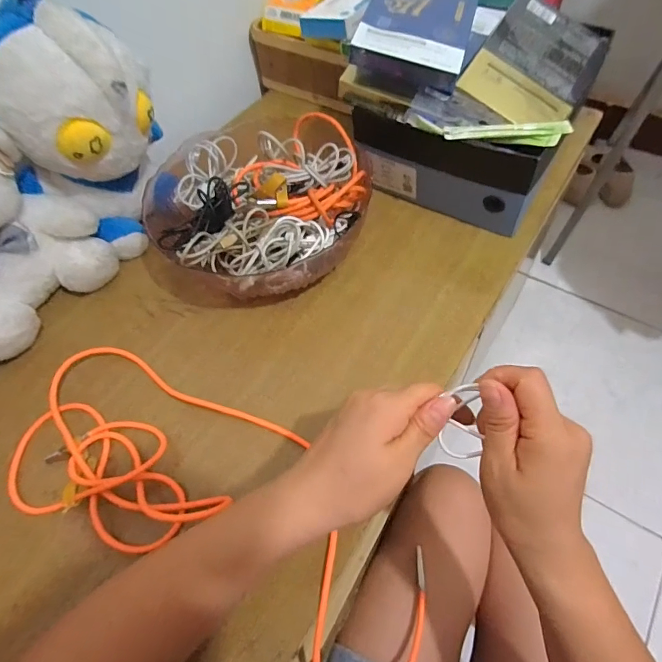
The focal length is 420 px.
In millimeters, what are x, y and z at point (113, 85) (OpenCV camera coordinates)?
(-201, -228, 395)

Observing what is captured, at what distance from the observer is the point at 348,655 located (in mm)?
436

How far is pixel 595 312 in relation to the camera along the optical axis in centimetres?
104.3

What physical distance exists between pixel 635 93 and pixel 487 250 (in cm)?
116.7

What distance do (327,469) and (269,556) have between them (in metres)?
0.06

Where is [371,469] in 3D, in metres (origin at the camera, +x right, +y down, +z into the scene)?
(0.025, 0.082, 0.251)

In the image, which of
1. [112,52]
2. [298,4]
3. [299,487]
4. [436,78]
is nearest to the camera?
[299,487]

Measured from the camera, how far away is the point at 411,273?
1.634 feet

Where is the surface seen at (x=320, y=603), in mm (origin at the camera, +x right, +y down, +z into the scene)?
(-7, 212, 337)

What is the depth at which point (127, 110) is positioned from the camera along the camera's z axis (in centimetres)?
42.0

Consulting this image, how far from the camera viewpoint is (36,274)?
1.555 ft

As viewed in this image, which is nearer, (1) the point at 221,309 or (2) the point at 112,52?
(2) the point at 112,52

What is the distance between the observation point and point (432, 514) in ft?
1.56

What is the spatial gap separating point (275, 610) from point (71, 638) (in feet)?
0.45

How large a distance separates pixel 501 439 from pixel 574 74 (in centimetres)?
44.9

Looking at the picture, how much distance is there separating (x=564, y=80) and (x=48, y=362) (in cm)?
65.2

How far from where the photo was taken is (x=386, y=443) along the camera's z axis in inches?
10.12

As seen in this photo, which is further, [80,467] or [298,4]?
[298,4]

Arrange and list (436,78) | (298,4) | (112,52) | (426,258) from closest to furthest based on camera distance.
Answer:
1. (112,52)
2. (436,78)
3. (426,258)
4. (298,4)

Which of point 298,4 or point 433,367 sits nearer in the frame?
point 433,367

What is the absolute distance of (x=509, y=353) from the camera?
1088mm

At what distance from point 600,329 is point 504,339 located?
0.24m

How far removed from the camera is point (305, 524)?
25.1 cm
